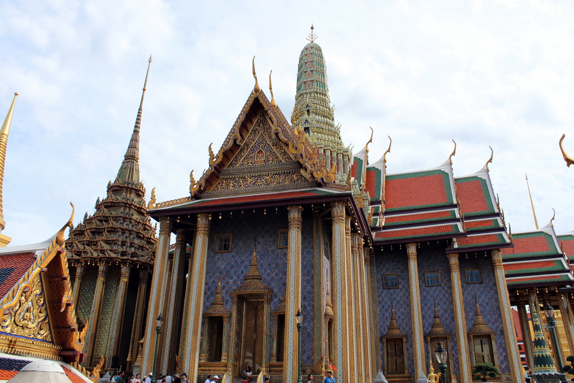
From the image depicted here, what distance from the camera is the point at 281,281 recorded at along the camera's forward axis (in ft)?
49.1

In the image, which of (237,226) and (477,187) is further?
(477,187)

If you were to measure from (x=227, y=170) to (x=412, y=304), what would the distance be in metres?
9.00

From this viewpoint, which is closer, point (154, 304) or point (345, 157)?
point (154, 304)

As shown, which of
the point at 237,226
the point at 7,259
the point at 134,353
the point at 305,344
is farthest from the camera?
the point at 134,353

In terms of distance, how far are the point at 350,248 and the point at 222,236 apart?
171 inches

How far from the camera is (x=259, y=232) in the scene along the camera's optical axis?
15938 mm

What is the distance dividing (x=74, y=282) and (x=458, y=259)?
1761 centimetres

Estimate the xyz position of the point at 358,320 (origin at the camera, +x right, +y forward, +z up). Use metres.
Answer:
(2.40, 15.96, -4.33)

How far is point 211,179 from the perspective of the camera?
16484 millimetres

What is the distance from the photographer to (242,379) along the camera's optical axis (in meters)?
14.1

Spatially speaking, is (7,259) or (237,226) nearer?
(7,259)

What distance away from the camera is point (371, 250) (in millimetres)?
20188

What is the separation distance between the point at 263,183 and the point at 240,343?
521cm

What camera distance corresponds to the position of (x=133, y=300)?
931 inches

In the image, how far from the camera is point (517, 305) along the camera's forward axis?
2391 centimetres

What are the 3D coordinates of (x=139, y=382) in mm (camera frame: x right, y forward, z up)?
(-3920, 12625, -5058)

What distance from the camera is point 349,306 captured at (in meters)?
14.6

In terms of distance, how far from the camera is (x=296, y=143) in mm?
16078

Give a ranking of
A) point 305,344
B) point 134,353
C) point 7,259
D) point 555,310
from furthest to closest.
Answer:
point 555,310 > point 134,353 > point 305,344 > point 7,259

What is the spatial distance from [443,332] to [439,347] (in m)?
7.80

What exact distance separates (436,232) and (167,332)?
11.1 m

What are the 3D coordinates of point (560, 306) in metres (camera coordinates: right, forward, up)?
(12.76, 22.17, -5.36)
